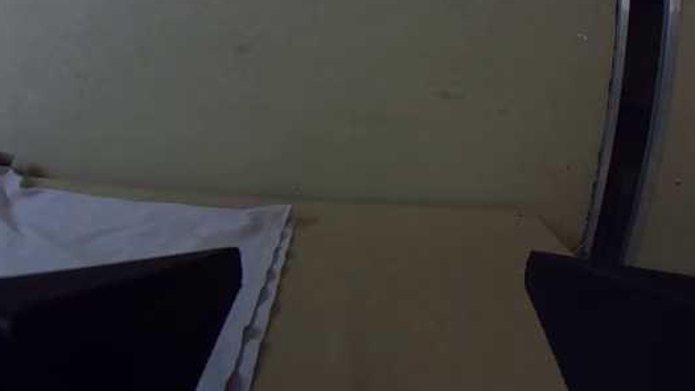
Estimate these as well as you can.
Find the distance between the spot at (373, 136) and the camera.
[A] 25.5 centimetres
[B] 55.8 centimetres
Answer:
[B] 55.8 centimetres
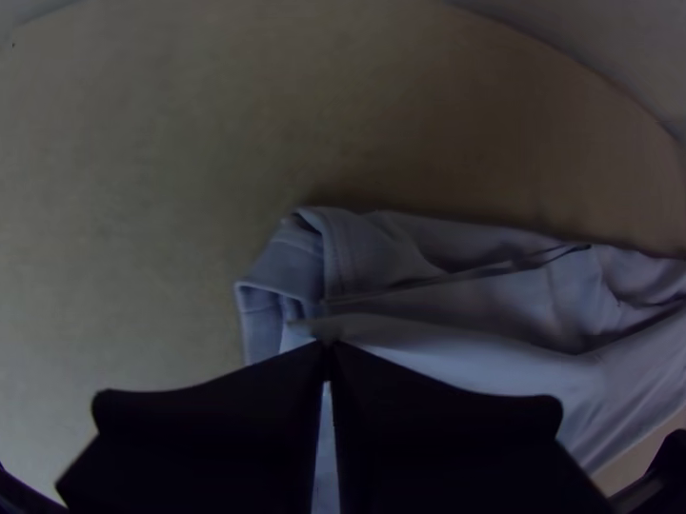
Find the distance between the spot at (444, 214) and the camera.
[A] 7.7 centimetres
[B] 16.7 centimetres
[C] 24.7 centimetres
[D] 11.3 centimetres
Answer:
[B] 16.7 centimetres
